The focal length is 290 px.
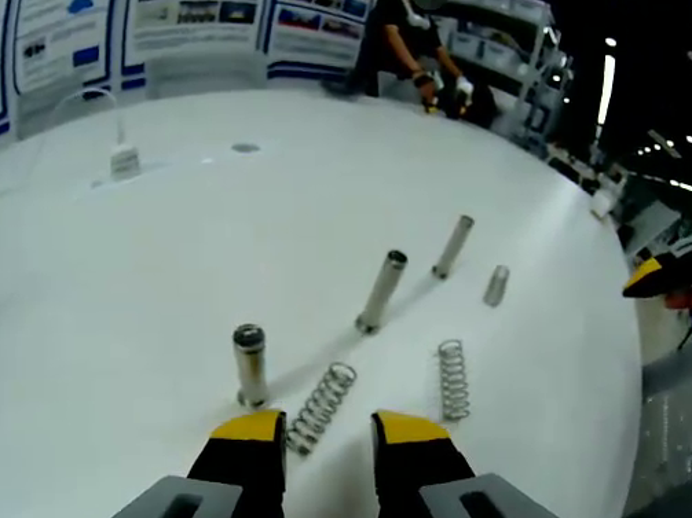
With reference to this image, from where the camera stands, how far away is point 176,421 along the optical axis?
10.7 cm

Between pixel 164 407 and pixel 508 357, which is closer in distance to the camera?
pixel 164 407

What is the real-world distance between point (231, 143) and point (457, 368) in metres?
0.402

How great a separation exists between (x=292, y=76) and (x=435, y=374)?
2413 millimetres

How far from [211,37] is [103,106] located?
0.820m

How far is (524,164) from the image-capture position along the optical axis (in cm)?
92.9

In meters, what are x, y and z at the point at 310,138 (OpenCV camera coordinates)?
(-0.057, -0.205, 0.462)

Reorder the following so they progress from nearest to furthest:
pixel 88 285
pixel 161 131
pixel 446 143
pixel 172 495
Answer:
pixel 172 495
pixel 88 285
pixel 161 131
pixel 446 143

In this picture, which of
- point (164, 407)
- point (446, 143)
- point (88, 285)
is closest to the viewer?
point (164, 407)

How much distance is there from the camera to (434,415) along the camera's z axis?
0.141m

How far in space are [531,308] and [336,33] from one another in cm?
256.6

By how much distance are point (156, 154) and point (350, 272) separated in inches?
12.72

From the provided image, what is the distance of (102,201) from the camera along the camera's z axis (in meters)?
0.222

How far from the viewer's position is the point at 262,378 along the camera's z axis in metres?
0.109

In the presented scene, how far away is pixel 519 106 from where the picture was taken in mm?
1768

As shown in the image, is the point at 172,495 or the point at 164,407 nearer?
the point at 172,495

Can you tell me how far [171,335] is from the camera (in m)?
0.142

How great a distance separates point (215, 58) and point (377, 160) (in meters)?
0.726

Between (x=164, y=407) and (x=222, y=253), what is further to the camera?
(x=222, y=253)

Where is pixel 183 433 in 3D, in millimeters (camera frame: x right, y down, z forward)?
(-75, 82, 104)

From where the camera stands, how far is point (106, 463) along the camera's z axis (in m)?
0.075

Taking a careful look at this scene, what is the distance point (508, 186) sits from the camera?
1.831 feet

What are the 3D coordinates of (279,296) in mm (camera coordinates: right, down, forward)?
(-43, 24, 186)
